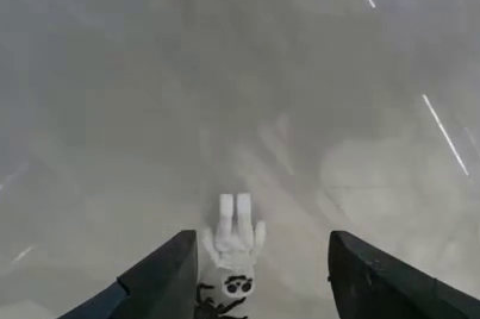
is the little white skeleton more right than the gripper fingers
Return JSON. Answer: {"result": false}
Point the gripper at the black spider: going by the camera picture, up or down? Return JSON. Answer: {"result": "down"}
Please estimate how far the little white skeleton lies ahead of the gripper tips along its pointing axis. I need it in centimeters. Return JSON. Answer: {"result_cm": 1.5}
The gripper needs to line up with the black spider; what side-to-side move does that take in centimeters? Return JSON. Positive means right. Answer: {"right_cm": -2.1}
